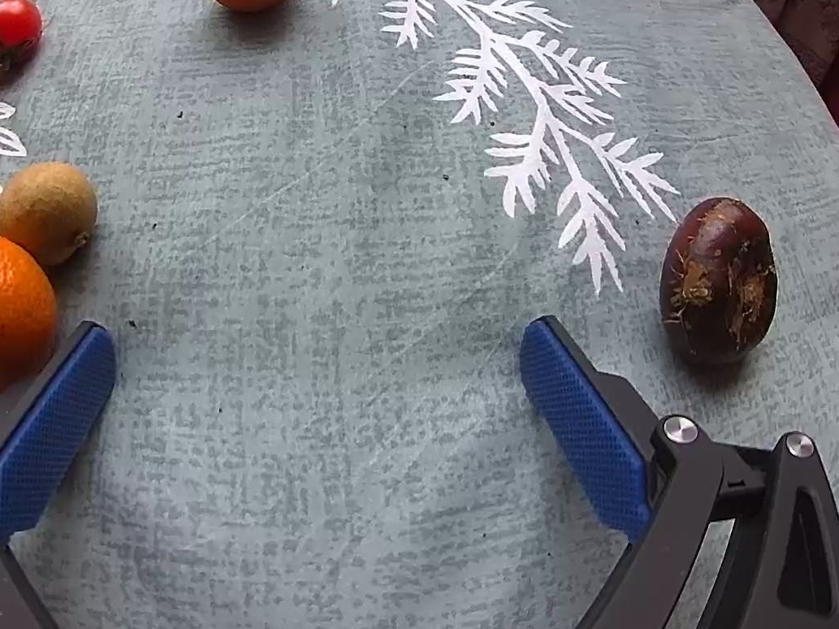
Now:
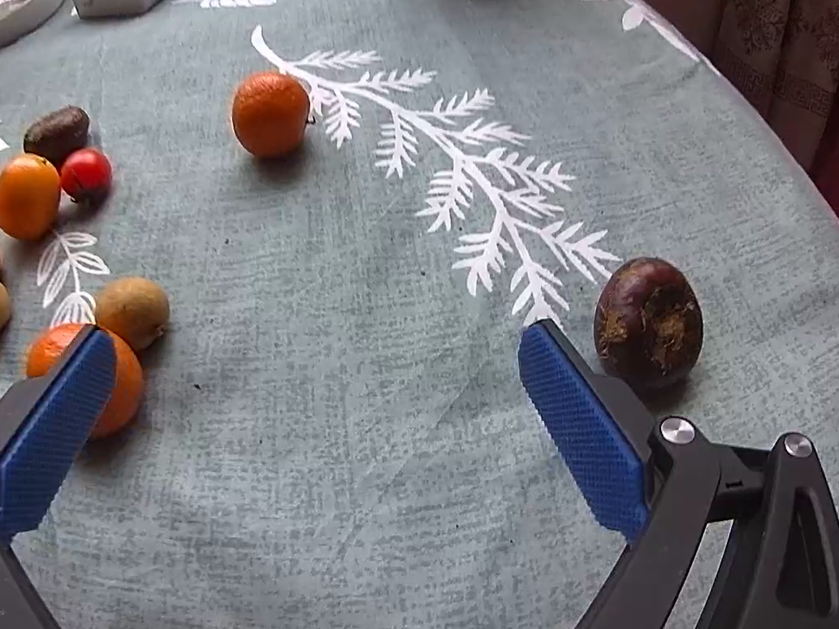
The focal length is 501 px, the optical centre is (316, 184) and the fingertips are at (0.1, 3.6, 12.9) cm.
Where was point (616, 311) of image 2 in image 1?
[700, 263]
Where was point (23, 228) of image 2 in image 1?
out of view
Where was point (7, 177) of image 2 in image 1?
out of view
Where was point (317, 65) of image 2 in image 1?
out of view
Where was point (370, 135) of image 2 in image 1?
out of view
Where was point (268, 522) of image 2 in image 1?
[233, 530]
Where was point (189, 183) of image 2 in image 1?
[137, 38]
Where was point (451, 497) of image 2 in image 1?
[480, 497]
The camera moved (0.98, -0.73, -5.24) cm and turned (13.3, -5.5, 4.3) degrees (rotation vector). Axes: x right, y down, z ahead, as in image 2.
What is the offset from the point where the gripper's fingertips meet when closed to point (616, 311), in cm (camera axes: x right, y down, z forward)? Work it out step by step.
Match in image 1: (700, 263)
Lens distortion: too large to triangulate
Depth by eye ~ 12.8 cm
Right of the camera ~ 9.1 cm
Down from the camera ~ 3.8 cm
Offset = (right, down, depth) - fingertips = (9.1, 3.8, 12.8) - (0.1, 3.6, 12.9) = (9.0, 0.2, -0.1) cm
Would closing now pinch that exact spot? no
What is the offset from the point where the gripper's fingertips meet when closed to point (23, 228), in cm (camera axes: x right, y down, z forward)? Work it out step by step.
Match in image 1: out of view, so can't triangulate
Depth by eye ~ 20.9 cm
Right of the camera ~ -14.0 cm
Down from the camera ~ 2.1 cm
Offset = (right, down, depth) - fingertips = (-14.0, 2.1, 20.9) - (0.1, 3.6, 12.9) = (-14.1, -1.5, 8.0) cm
Would closing now pinch that exact spot? no
